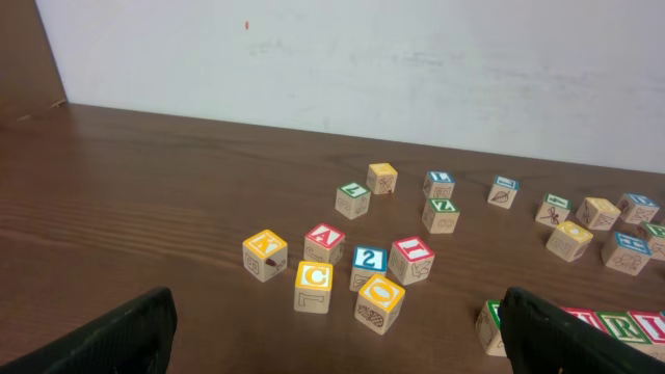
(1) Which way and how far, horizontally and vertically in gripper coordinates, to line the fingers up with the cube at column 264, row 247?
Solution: Shift 6.3cm left and 11.0cm down.
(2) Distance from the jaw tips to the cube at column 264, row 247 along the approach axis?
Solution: 17.8cm forward.
